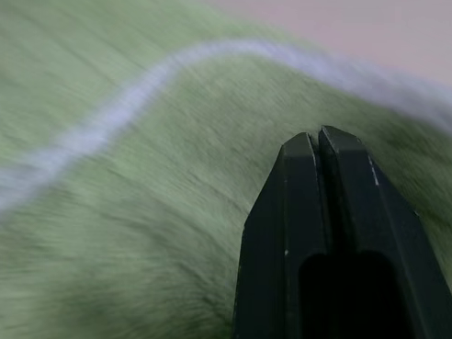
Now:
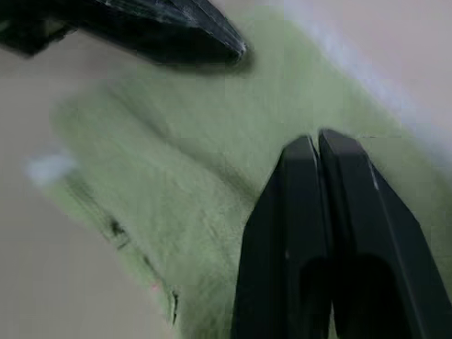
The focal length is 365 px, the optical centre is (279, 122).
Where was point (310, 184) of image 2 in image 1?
on the gripper
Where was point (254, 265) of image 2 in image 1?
on the gripper
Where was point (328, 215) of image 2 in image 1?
on the gripper
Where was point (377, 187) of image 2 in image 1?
on the gripper
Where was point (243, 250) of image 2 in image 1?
on the gripper
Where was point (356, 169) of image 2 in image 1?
on the gripper
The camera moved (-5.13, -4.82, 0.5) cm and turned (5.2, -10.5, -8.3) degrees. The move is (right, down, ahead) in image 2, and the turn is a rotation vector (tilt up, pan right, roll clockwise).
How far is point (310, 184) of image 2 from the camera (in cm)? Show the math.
Match in image 1: it moves with the camera, so can't triangulate
Depth: about 7.0 cm
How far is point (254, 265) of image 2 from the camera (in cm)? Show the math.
Match in image 1: it moves with the camera, so can't triangulate
Depth: about 6.0 cm
